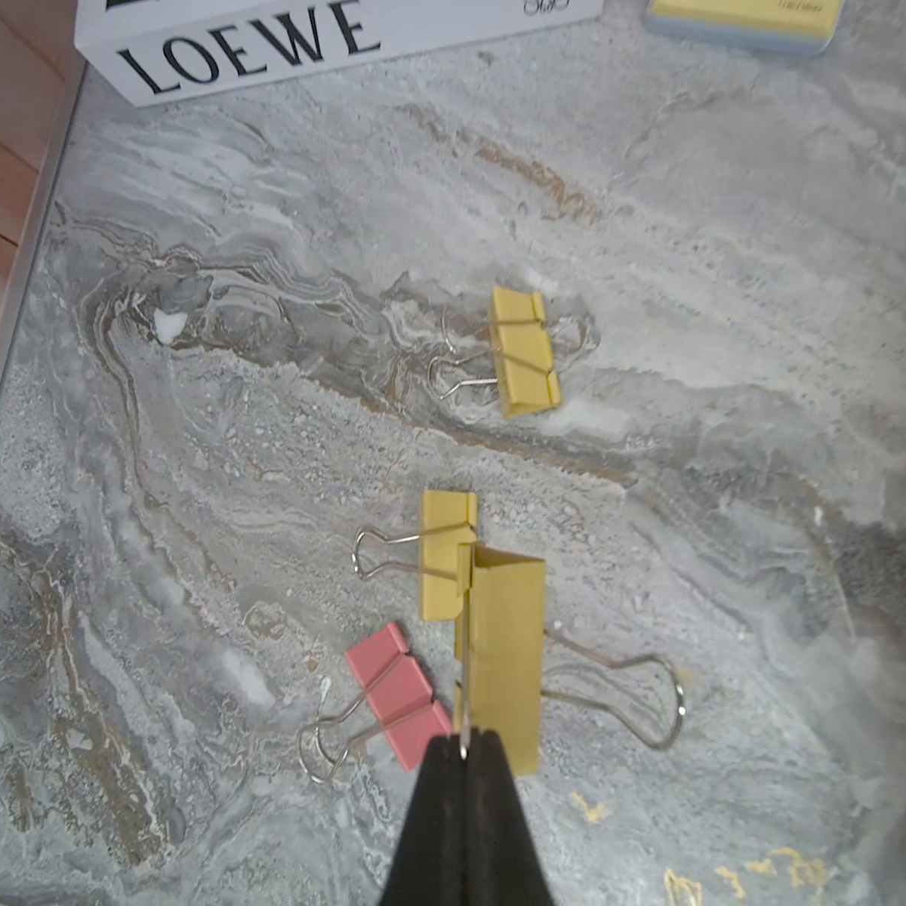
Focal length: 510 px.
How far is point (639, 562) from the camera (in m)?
0.210
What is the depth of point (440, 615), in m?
0.205
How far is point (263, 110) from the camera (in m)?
0.278
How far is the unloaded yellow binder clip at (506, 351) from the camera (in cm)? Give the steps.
Real size ≈ 5.7 cm
Edges: (429, 366), (551, 344)
Size in the image = √((551 − 429)² + (366 − 344)²) = 124 px
Depth = focal length × real size ÷ size in the image = 510 × 5.7 ÷ 124 = 23.4 cm
